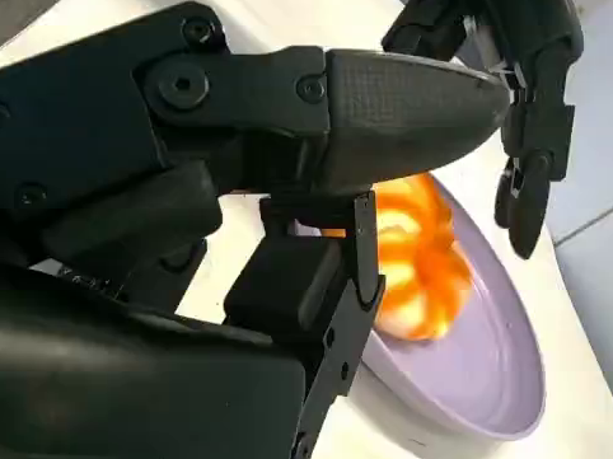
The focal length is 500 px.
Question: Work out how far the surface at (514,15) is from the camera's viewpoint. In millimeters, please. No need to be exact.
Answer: 218 mm

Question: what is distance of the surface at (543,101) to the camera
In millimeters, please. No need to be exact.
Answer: 224 mm

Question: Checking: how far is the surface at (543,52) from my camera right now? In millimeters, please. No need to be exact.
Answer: 219 mm

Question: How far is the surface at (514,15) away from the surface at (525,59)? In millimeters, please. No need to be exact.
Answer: 19 mm

